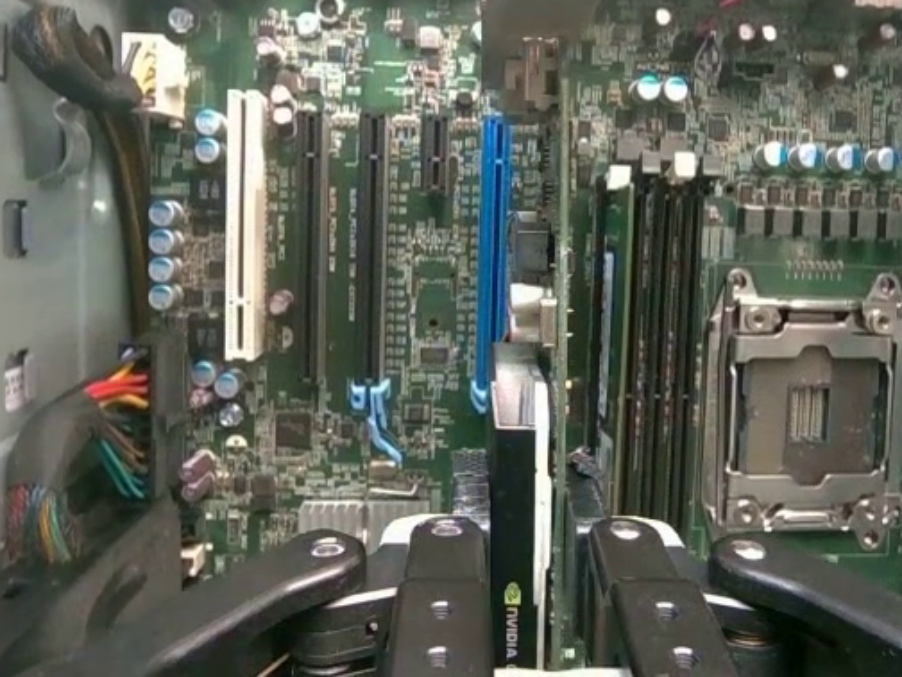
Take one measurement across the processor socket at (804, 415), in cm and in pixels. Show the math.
True size ≈ 8.3 cm
Edges: (801, 528), (809, 299)
Apparent size = sqrt((809 - 801)^2 + (528 - 299)^2) = 229 px
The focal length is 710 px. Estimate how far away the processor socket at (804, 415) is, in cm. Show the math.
Distance = focal length * true size / apparent size = 710 * 8.3 / 229 = 25.7 cm
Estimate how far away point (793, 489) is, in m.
0.252
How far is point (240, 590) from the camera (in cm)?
8.9
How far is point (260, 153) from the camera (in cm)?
22.8
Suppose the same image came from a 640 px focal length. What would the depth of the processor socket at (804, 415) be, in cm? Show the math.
Distance = focal length * true size / apparent size = 640 * 8.3 / 229 = 23.2 cm
